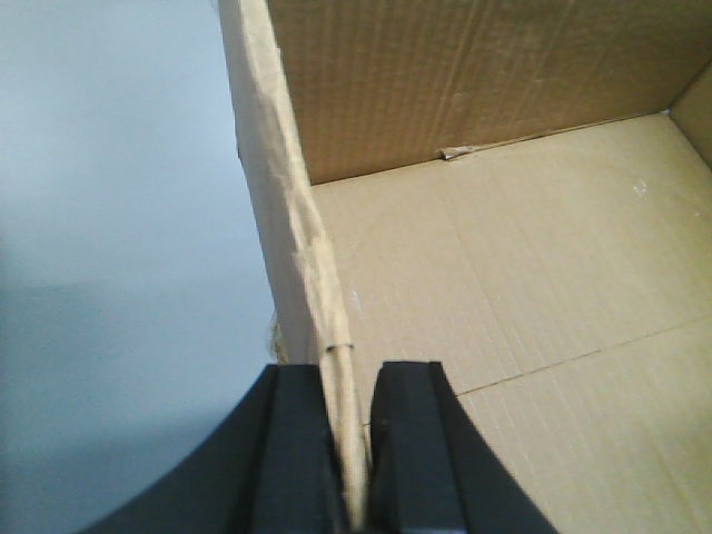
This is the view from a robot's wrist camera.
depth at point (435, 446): 81 millimeters
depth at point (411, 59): 276 millimeters
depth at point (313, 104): 284 millimeters
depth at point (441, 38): 269 millimeters
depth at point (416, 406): 90 millimeters
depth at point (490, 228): 341 millimeters
